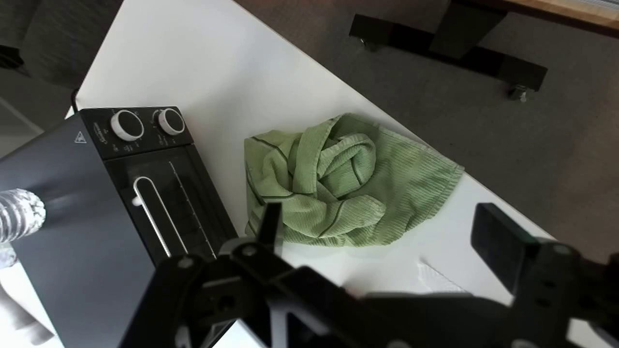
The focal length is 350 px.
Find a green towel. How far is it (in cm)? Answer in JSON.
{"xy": [360, 182], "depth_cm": 57.0}
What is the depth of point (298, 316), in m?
0.087
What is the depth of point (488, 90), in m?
1.223
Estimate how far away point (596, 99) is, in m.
1.159
